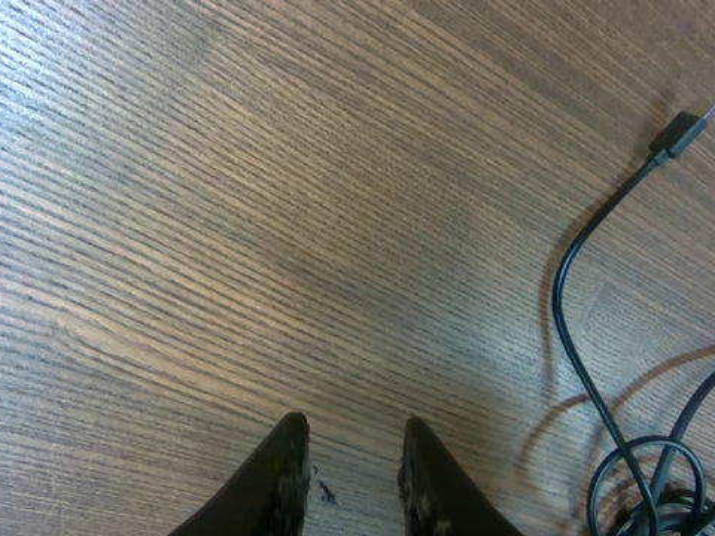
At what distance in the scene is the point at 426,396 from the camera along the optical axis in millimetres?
173

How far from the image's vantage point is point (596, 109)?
0.174m

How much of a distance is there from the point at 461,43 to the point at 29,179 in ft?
0.430

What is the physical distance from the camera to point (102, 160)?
5.09 inches

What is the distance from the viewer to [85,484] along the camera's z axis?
0.143m

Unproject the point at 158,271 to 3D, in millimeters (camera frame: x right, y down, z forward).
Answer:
(-57, 1, 139)

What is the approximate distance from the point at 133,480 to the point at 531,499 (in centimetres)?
15.2

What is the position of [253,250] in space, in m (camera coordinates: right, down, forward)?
(-0.031, -0.005, 0.146)

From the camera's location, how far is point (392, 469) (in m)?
0.174

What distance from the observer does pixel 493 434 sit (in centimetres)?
18.5

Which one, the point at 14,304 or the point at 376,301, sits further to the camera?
the point at 376,301

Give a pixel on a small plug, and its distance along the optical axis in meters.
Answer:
[684,134], 0.177 meters

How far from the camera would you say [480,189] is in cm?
16.5

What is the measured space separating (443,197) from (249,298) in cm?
7.1

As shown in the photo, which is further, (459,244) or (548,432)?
(548,432)

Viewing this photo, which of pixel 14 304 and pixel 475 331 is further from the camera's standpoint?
pixel 475 331

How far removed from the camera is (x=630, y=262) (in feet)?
0.629

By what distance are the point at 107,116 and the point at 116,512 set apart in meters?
0.117
